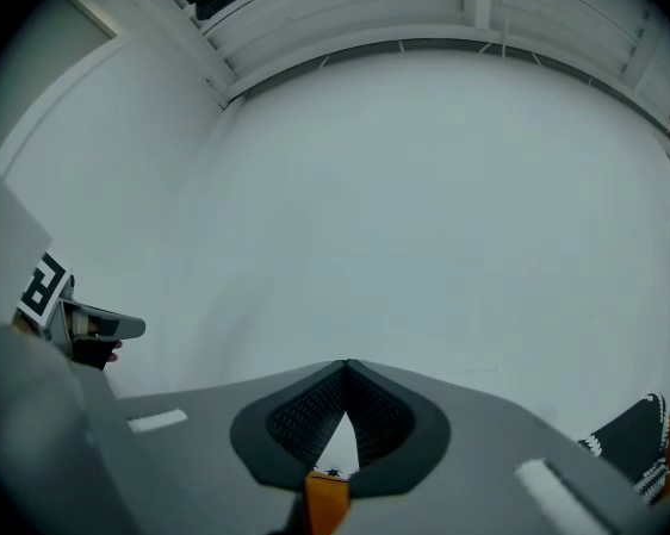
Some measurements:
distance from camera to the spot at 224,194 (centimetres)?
76.4 cm
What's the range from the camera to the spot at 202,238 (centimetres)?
73.9 cm
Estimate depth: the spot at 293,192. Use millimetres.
596 mm
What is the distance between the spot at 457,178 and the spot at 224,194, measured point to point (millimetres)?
935 mm
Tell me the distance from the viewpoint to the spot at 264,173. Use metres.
0.695 m
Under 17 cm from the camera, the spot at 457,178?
Nope
